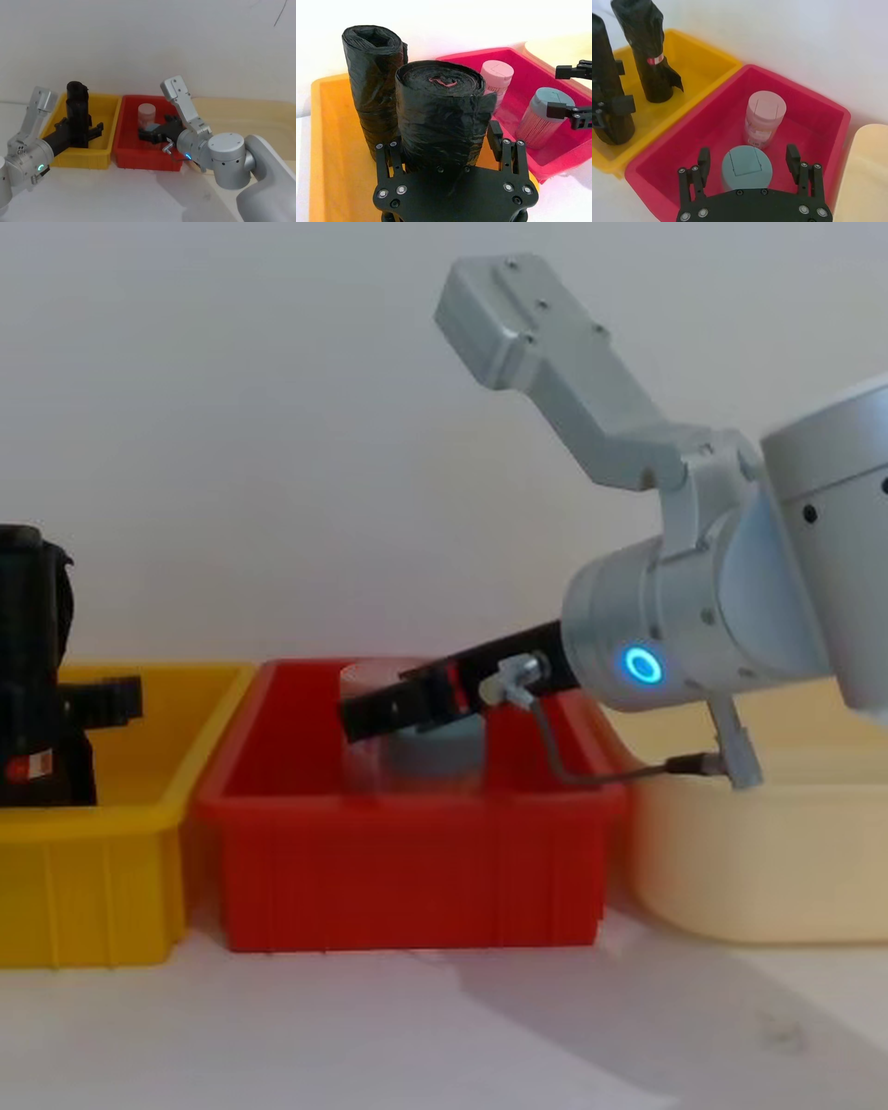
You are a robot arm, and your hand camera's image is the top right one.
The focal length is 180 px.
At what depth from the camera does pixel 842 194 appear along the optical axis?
25.2cm

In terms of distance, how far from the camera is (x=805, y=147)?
0.293m

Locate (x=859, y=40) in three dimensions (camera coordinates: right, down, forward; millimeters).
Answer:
(144, -85, 218)

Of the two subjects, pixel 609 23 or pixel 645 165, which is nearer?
pixel 645 165

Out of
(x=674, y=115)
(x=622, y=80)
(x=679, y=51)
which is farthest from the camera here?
(x=679, y=51)

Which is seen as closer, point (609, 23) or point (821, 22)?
point (821, 22)

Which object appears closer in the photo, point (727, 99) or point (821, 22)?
point (821, 22)

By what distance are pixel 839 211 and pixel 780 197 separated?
0.621ft

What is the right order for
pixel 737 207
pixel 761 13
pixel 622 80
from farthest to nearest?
pixel 622 80
pixel 761 13
pixel 737 207

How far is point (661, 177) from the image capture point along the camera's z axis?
226 mm

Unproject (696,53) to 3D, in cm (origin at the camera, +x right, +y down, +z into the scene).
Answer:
(-8.4, -11.0, 34.7)

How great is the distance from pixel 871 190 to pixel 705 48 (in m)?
0.348

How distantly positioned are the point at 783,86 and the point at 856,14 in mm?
129

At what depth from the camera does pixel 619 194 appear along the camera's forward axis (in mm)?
220

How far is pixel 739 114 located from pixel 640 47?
178mm

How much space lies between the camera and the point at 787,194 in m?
0.108

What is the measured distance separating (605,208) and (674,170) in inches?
3.31

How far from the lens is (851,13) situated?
20.7cm

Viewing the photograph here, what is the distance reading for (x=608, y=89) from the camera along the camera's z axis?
171 mm

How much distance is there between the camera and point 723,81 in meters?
0.273

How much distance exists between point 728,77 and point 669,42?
0.553 ft

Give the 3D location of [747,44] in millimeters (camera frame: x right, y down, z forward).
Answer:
(11, -116, 315)

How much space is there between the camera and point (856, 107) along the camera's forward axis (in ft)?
0.880
